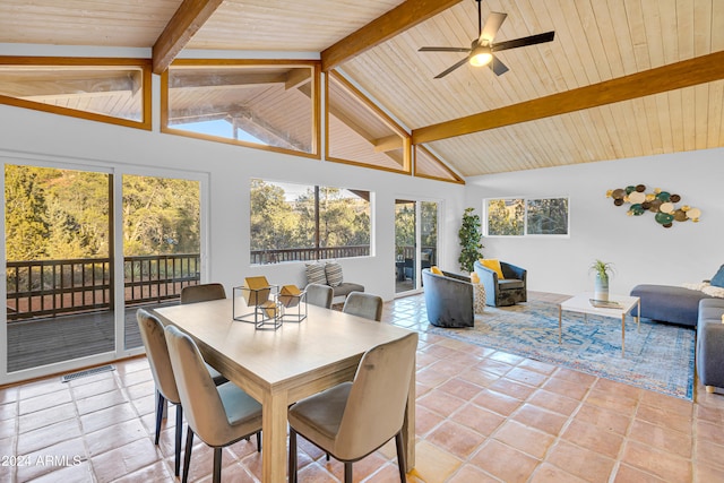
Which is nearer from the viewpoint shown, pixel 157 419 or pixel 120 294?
pixel 157 419

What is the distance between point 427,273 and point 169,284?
3.18 m

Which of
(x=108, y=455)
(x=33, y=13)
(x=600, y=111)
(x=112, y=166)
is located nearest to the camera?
(x=108, y=455)

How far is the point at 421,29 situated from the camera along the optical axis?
441 cm

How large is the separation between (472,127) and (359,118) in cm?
192

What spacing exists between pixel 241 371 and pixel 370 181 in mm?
4786

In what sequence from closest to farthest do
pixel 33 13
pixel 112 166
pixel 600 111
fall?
pixel 33 13, pixel 112 166, pixel 600 111

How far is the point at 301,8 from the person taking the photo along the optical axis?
3668 mm

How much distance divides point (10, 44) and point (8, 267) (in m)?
1.86

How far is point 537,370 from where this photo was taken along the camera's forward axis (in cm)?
324

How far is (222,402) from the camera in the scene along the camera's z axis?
1.65 meters

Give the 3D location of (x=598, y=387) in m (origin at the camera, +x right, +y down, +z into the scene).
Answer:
(1.96, 1.21, 2.90)

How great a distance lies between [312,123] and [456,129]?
2.50m

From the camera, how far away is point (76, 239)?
3258 millimetres

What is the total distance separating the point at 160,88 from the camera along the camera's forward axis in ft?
12.4

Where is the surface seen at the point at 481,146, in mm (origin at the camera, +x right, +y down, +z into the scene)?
(2321, -1848, 6820)

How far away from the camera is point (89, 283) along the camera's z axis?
11.0 feet

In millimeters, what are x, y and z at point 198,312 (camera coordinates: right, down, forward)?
(-1104, 482, 2369)

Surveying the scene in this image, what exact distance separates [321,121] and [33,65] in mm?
3237

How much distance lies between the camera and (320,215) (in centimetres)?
557

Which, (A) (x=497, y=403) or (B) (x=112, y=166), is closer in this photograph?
(A) (x=497, y=403)

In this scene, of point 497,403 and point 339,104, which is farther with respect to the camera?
point 339,104

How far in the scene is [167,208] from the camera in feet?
12.7
